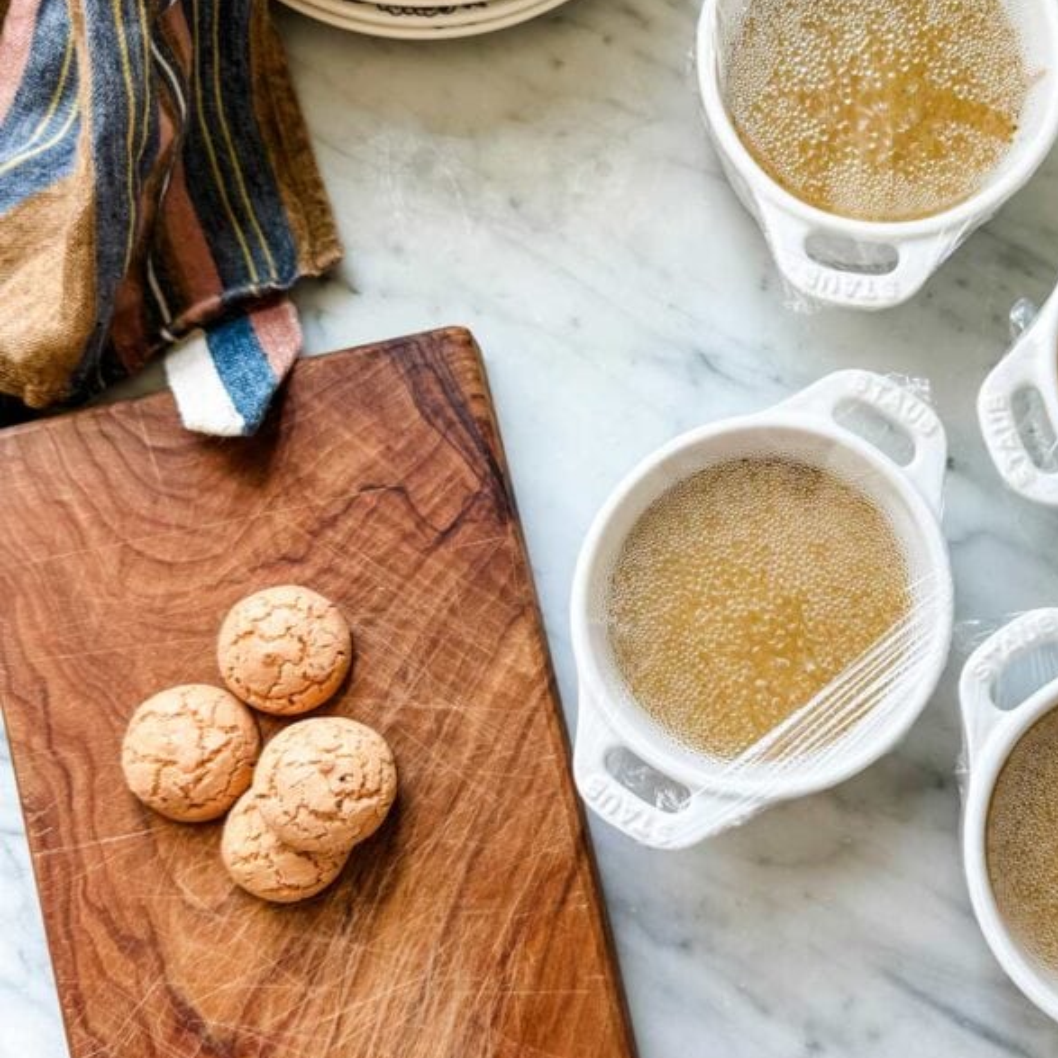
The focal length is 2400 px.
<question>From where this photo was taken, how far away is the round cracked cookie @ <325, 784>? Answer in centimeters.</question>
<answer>67.0 centimeters</answer>
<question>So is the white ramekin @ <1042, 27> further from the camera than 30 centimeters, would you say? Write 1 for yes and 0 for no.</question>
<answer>1</answer>
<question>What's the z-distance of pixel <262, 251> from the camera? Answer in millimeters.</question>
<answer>714 millimeters</answer>
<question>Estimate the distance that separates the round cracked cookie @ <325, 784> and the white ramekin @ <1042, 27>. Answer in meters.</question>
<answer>0.293 meters</answer>
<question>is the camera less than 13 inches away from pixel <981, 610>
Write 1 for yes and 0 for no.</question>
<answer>0</answer>
